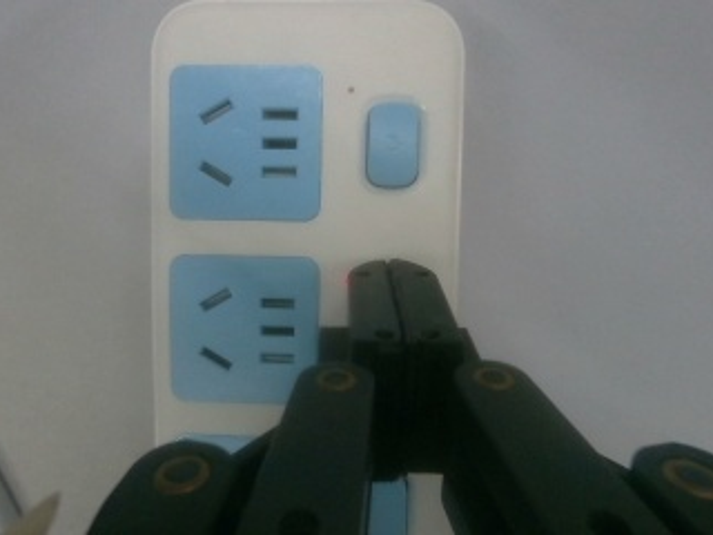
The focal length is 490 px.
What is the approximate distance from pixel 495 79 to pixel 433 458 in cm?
10.2

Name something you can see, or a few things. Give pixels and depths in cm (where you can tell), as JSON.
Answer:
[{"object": "small red light", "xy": [348, 281]}, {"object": "blue switch", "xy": [393, 143], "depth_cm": 10.6}]

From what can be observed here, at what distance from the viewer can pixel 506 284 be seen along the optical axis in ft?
0.452

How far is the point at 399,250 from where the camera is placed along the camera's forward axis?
0.109 meters

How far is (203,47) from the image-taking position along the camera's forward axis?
0.106 metres

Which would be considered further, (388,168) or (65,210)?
(65,210)

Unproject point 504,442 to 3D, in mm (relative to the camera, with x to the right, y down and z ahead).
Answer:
(18, 21, 59)

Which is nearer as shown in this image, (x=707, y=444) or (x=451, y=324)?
(x=451, y=324)

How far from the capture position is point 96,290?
139 mm

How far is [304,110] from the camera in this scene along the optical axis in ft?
0.349

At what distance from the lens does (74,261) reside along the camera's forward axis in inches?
5.43

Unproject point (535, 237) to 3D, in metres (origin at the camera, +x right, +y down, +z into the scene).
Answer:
(0.050, -0.008, 0.137)

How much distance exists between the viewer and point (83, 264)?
138 mm

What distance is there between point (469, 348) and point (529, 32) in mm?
97

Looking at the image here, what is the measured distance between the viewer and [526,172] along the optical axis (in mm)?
135

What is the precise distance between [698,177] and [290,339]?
119 mm

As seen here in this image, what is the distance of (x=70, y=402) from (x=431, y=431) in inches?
4.59

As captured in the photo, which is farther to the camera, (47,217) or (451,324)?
(47,217)
